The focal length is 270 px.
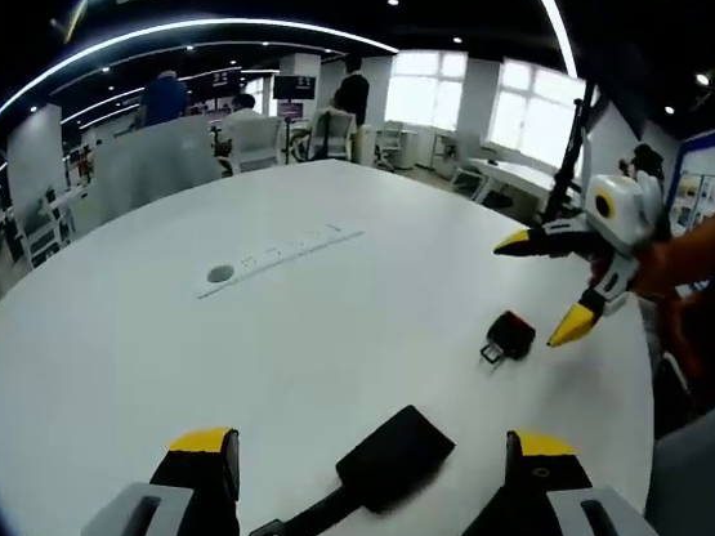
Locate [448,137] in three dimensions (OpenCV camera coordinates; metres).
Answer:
(1.415, -2.133, 3.841)

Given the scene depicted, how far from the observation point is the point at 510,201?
7.004 ft

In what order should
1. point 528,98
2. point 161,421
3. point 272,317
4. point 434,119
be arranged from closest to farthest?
point 161,421 < point 272,317 < point 528,98 < point 434,119

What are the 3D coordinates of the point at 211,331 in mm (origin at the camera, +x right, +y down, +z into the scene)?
(-160, 65, 261)

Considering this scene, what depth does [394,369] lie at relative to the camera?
0.790ft

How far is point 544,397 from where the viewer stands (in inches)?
8.21

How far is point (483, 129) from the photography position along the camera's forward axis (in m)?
3.51

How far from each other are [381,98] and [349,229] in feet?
17.13

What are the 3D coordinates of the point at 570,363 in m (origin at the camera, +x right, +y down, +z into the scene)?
(0.263, 0.110, 0.245)

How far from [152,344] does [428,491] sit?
308 mm

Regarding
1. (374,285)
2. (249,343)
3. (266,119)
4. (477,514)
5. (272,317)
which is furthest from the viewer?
(266,119)

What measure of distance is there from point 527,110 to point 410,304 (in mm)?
4289

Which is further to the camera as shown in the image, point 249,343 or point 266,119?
point 266,119

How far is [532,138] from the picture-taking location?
3056 millimetres

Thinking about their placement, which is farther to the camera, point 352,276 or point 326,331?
point 352,276

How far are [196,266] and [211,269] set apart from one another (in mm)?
35

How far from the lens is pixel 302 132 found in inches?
114.40

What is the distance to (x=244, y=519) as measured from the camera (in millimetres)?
113

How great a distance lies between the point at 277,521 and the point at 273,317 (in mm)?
208

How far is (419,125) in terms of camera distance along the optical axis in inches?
164.47

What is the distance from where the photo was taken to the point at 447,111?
3.80 metres

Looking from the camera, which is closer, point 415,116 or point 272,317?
point 272,317

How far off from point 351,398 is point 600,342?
0.38 meters
